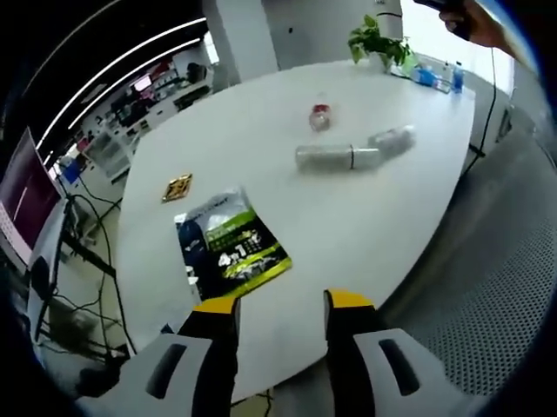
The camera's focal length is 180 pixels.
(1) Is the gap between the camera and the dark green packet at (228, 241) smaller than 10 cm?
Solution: no
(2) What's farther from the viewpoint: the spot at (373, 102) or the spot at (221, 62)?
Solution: the spot at (221, 62)
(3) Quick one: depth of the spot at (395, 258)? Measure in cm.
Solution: about 15.8 cm
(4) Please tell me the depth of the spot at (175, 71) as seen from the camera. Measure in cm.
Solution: about 330.8 cm
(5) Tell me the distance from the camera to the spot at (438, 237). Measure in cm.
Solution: about 15.6 cm
